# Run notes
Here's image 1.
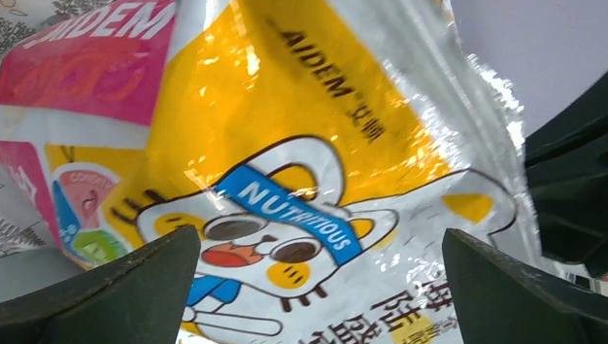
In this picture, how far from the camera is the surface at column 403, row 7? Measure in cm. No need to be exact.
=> 12 centimeters
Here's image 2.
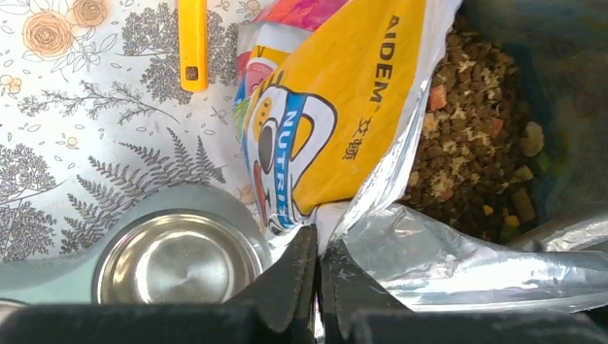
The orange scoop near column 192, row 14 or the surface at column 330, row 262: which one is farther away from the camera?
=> The orange scoop near column 192, row 14
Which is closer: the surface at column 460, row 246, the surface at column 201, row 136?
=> The surface at column 460, row 246
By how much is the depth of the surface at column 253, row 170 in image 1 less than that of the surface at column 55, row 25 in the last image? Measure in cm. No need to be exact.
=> 24 centimeters
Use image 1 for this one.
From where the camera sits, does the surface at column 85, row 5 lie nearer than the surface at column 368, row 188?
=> Nope
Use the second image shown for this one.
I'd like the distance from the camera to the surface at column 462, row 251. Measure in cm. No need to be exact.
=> 15 centimeters
